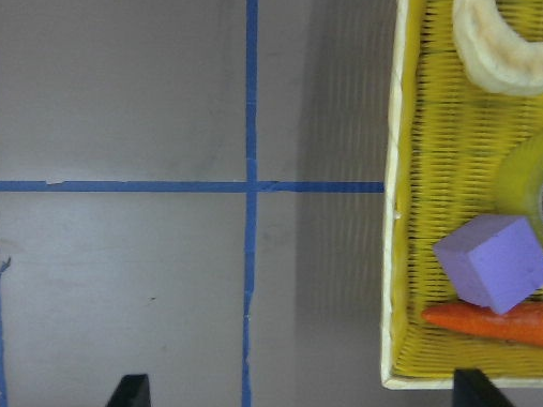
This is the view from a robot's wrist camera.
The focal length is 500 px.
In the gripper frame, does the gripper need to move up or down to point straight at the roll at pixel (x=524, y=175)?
Up.
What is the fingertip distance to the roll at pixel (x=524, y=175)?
342 mm.
